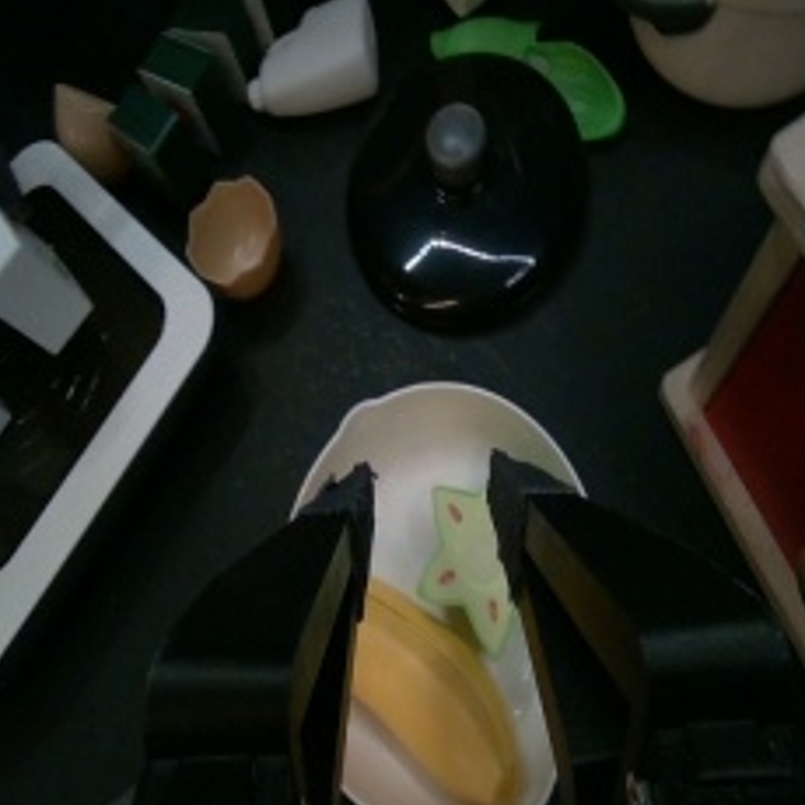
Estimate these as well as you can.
How much jaw opening does the knob seen at <463, 183> require? The estimated width of the knob seen at <463, 183> is 1.0 inches.
Tell me how far into the scene the yellow banana seen at <428, 691> sits, measured from the camera. The camera is separated from the yellow banana seen at <428, 691> by 7.2 inches.
What's the as-the-crow-flies distance from the yellow banana seen at <428, 691> to the pale green star-fruit slice seen at <474, 575>? distance from the yellow banana seen at <428, 691> to the pale green star-fruit slice seen at <474, 575> is roughly 1.3 inches
